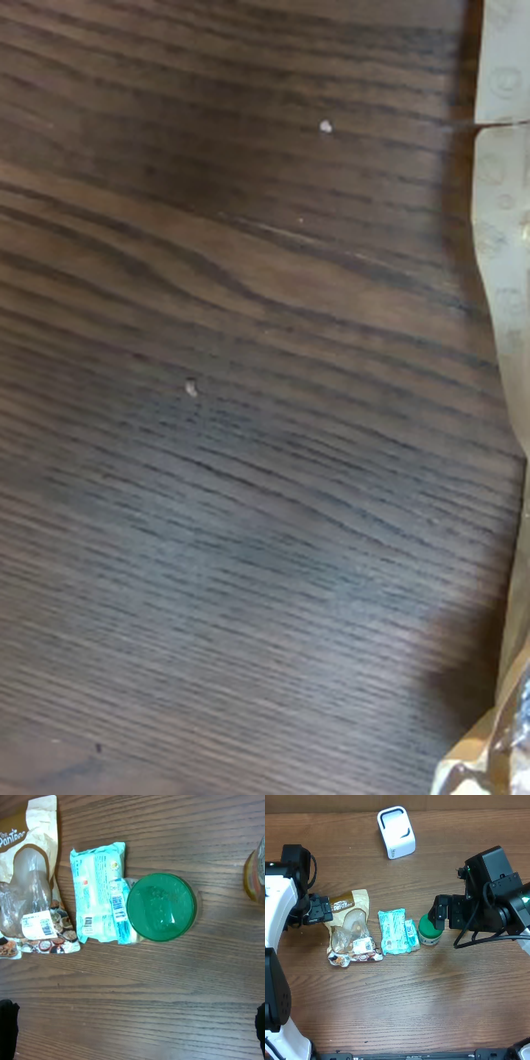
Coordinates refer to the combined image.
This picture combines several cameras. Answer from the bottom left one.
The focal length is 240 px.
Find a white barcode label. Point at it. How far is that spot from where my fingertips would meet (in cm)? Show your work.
Where the fingertips would meet: at (142, 1014), depth ≈ 9.5 cm
White barcode label: at (36, 927), depth ≈ 33.0 cm
Forward = object depth - fingertip depth = 33.0 - 9.5 = 23.5 cm
Right of the fingertips ≈ -14.8 cm
Down from the fingertips ≈ -3.4 cm
Distance = √(forward² + right² + down²) = √(23.5² + (-14.8)² + (-3.4)²) = 28.0 cm
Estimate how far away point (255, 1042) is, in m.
0.289
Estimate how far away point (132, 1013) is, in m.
0.339
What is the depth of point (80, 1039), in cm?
37.2
